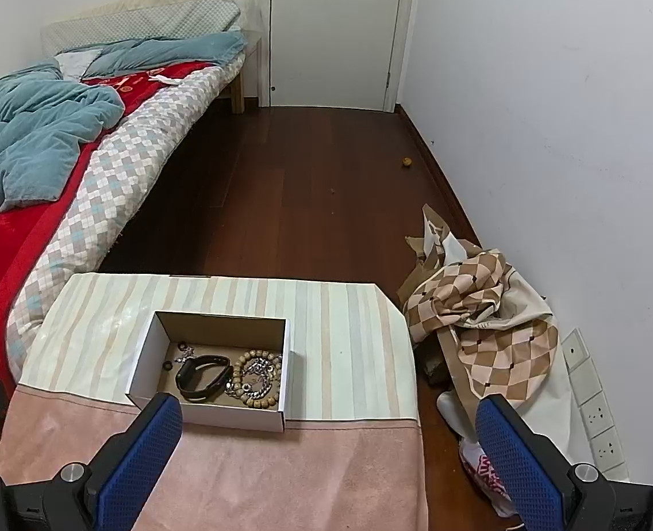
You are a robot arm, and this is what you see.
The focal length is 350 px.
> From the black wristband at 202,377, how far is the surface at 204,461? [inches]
4.4
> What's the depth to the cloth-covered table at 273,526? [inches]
11.9
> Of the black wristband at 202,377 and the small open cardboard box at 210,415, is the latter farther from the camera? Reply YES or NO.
NO.
